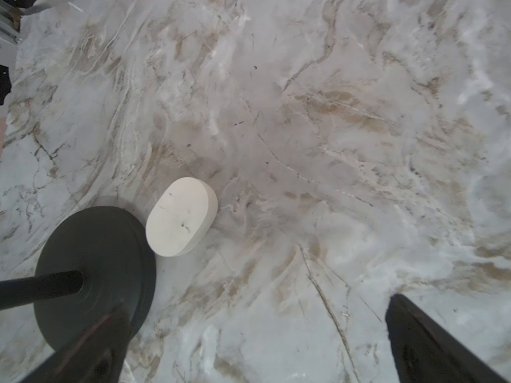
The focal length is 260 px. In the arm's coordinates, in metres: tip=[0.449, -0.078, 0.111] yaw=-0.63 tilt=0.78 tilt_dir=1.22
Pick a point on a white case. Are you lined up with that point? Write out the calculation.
White case: pixel (182, 216)
Spot straight below the gripper: (291, 281)
Gap right in the image ≈ -0.076 m
Gap up in the image ≈ 0.043 m
Image right, in the arm's axes = (cos(yaw), sin(yaw)) = (cos(-0.63), sin(-0.63)) = (0.808, -0.589)
Image up, in the arm's axes = (-sin(yaw), cos(yaw)) = (0.589, 0.808)
Move = gap right × image right + gap up × image up = -0.076 × (0.808, -0.589) + 0.043 × (0.589, 0.808) = (-0.036, 0.080) m
Target = tip + move = (0.449, -0.078) + (-0.036, 0.080) = (0.413, 0.002) m
Length of the move = √((-0.036)² + 0.080²) = 0.088 m
Lined up (within 0.02 m)? 0.088 ≥ 0.02, so no
